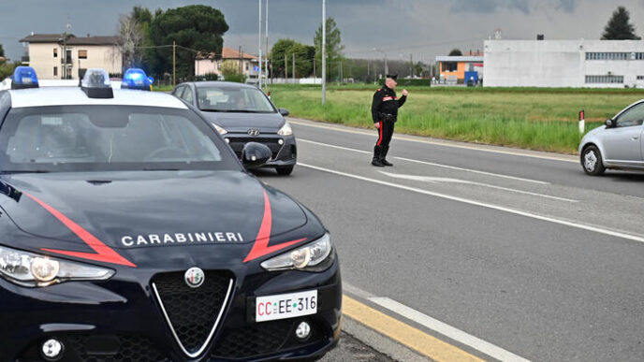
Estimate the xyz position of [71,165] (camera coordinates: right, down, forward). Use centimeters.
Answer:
(-138, -9, 493)

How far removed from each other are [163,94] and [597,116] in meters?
46.8

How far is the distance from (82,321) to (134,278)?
0.25m

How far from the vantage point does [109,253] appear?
3.61m

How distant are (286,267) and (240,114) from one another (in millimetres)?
11750

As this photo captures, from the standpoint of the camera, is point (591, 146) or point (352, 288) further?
point (591, 146)

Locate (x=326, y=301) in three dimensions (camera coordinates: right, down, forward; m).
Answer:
(0.02, 0.54, 3.96)

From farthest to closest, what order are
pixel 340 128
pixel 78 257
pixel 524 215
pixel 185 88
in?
pixel 340 128 > pixel 185 88 > pixel 524 215 > pixel 78 257

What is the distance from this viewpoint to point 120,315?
3502 millimetres

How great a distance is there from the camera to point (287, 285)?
3.80 metres

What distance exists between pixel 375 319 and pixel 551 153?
1647 centimetres

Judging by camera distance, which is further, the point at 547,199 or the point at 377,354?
the point at 547,199

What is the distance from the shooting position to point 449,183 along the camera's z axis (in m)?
13.9

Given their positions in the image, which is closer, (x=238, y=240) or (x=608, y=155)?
(x=238, y=240)

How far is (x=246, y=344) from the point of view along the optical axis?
3736 mm

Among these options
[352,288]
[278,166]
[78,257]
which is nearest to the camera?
[78,257]

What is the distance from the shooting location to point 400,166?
55.1ft

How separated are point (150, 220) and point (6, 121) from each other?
1.76m

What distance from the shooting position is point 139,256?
3613 mm

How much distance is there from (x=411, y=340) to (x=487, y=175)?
10.7 metres

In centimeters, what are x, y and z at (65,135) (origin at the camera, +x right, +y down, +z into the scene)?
(-150, -27, 523)

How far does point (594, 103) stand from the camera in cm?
7338

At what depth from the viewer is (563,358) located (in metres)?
4.91
